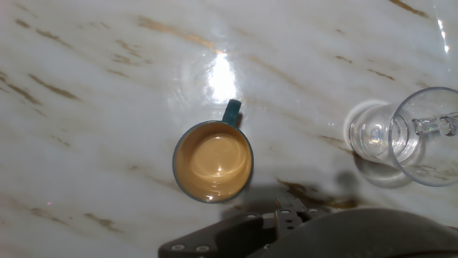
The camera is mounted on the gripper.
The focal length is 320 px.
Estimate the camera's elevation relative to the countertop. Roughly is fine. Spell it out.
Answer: Forty-three centimetres
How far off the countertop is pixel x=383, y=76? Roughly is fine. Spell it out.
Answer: Zero centimetres
